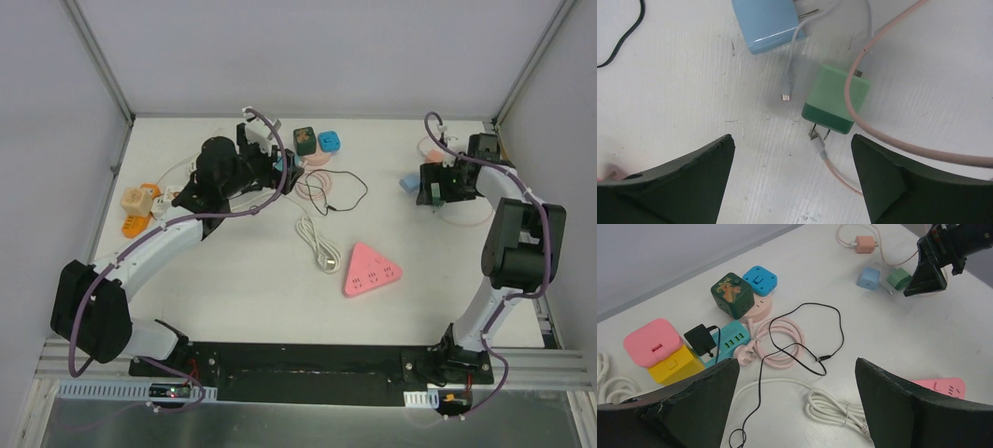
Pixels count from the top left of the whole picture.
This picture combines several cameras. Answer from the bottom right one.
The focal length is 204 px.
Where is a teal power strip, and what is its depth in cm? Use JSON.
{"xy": [732, 340], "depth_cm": 37.1}
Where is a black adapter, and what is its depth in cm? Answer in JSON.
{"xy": [700, 339], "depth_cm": 32.5}
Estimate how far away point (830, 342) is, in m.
0.418
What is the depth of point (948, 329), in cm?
44.7
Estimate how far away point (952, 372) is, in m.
0.402
